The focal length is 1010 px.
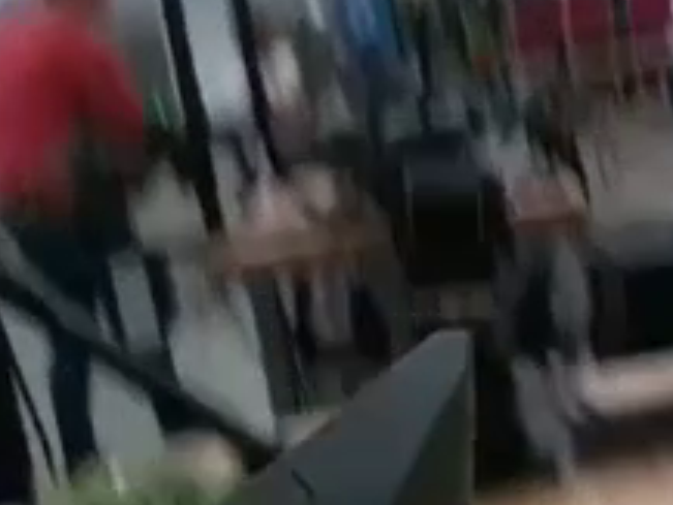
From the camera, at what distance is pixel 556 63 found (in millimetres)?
4819

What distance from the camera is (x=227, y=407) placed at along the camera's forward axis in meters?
0.78

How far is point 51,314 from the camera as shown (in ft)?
2.52

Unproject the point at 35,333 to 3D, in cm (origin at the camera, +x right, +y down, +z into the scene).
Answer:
(-22.6, 6.1, 84.2)

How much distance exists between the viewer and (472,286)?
60.9cm

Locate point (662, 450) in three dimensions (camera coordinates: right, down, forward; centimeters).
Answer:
(25.0, 15.3, 74.5)

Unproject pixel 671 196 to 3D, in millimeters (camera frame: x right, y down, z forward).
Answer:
(1538, -254, 4418)

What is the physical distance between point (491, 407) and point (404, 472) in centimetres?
71.6

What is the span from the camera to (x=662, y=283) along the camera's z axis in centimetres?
184.3

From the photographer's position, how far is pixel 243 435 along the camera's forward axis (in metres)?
0.77

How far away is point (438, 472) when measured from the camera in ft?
0.27

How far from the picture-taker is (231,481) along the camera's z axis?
1.852 ft

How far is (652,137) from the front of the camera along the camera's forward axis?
4.96m
